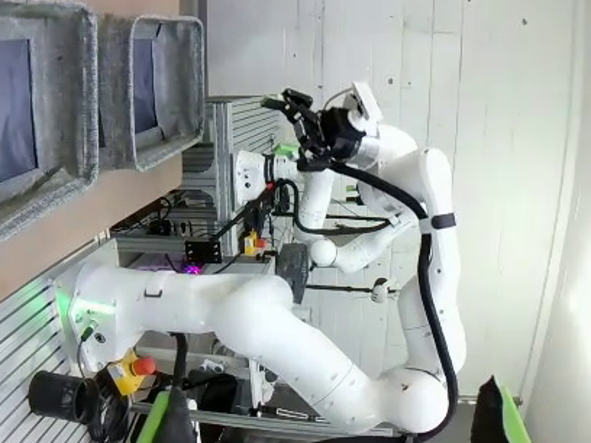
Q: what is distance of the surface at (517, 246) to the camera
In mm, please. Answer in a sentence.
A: The camera sees the surface at (517, 246) at a depth of 3530 millimetres.
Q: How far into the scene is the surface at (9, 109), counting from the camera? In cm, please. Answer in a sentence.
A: The distance between the lens and the surface at (9, 109) is 52.4 centimetres.
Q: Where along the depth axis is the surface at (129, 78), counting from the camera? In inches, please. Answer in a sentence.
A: The range from the camera to the surface at (129, 78) is 25.8 inches.
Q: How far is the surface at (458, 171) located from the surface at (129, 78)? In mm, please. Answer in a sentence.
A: Going straight from the surface at (458, 171) to the surface at (129, 78) covers 3154 millimetres.
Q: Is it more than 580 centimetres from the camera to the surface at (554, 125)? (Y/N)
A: N
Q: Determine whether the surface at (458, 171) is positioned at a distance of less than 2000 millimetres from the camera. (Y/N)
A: N
